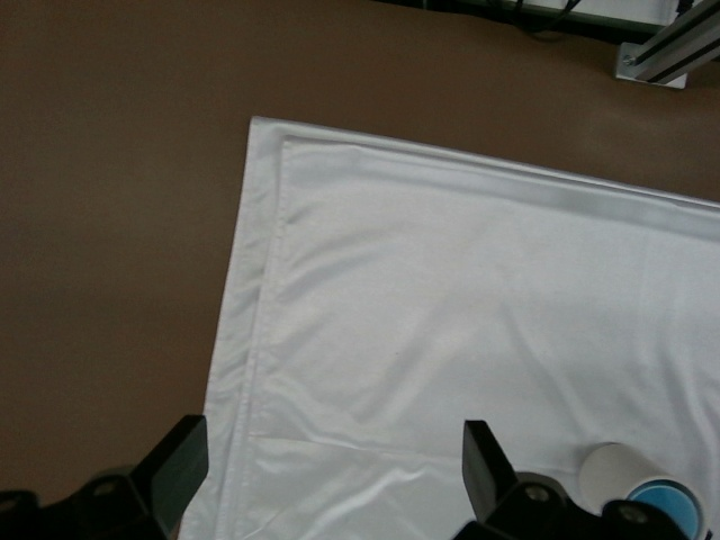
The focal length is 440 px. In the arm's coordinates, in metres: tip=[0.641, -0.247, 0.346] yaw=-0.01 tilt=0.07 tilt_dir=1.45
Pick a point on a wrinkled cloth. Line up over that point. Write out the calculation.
Wrinkled cloth: at (419, 289)
Where the gripper would land: (353, 321)
Gap right in the picture ≈ 0.077 m
Gap up in the picture ≈ 0.036 m
Picture right, in the arm's axes = (cos(yaw), sin(yaw)) = (cos(-0.01), sin(-0.01)) = (1.000, -0.010)
Picture up, in the arm's axes = (-sin(yaw), cos(yaw)) = (0.010, 1.000)
Move = gap right × picture right + gap up × picture up = 0.077 × (1.000, -0.010) + 0.036 × (0.010, 1.000) = (0.077, 0.035) m
Goal = tip + move = (0.641, -0.247) + (0.077, 0.035) = (0.718, -0.212) m
Distance to move = √(0.077² + 0.035²) = 0.085 m
Lined up already (within 0.02 m)? 0.085 ≥ 0.02, so no
